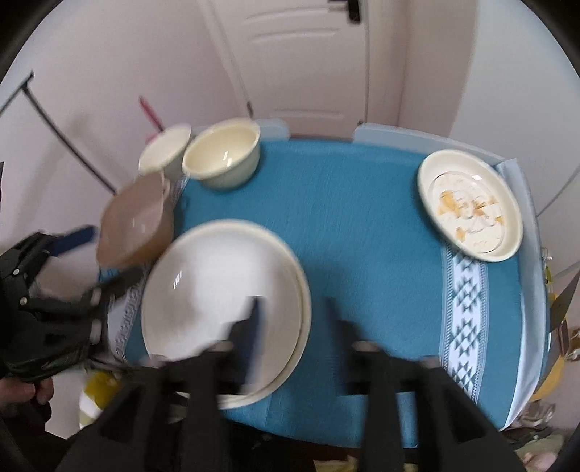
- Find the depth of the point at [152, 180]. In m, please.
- 0.317 meters or so.
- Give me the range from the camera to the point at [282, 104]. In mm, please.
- 1302 millimeters.
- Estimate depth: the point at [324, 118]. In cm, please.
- It's about 133.7 centimeters away.
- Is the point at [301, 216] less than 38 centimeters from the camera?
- yep
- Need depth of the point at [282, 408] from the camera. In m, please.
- Roughly 0.207 meters from the viewpoint.
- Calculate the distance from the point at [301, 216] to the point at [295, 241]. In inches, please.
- ~1.5 inches
